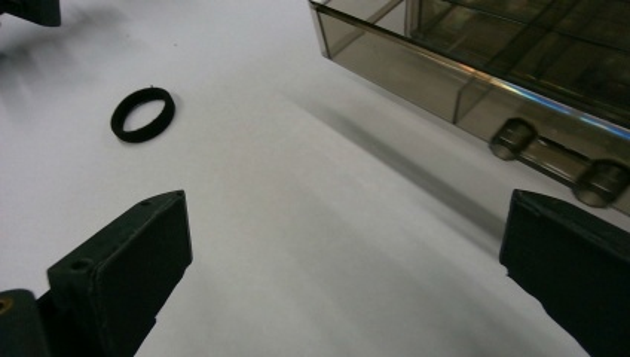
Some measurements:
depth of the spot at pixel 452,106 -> 12 cm
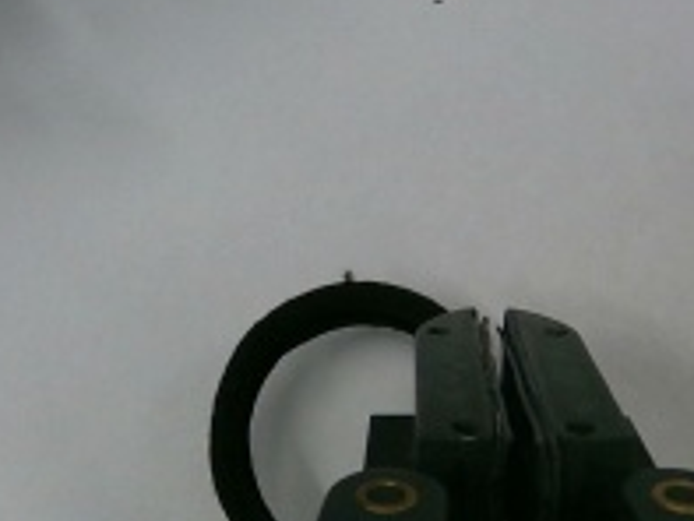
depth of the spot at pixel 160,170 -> 16 cm
